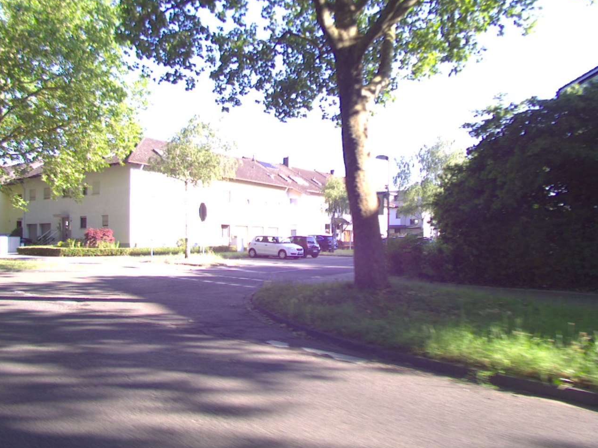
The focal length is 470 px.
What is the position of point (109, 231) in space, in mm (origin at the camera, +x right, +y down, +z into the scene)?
(-13543, 548, 32628)

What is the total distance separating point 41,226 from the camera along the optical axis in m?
42.6

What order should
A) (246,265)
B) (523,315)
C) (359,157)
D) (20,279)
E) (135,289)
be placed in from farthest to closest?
(246,265) > (20,279) > (135,289) > (359,157) > (523,315)

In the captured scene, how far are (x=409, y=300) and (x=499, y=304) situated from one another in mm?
1505

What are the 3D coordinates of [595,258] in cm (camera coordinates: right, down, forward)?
(726, 83, 1186)

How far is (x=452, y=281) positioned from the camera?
14.5 m

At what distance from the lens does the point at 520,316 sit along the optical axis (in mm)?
7845

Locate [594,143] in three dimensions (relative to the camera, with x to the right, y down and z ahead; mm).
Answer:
(7462, -1990, 12284)

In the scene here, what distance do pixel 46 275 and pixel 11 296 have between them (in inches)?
252

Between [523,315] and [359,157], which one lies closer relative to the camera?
[523,315]

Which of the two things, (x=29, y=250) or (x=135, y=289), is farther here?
(x=29, y=250)

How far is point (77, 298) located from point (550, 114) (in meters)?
12.1

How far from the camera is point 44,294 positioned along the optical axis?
38.7 feet

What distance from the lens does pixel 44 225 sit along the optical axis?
41.8 meters

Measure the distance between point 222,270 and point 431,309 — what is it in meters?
14.4

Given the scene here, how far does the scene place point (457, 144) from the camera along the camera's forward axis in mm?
56996

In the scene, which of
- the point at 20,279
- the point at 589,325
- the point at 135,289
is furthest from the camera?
the point at 20,279

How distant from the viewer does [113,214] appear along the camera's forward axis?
35744 millimetres

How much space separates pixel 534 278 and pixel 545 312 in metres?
5.50

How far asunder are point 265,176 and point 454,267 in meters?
37.0

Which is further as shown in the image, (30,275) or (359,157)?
(30,275)

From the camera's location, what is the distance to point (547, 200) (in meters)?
13.2

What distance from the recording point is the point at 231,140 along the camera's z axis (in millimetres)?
24696
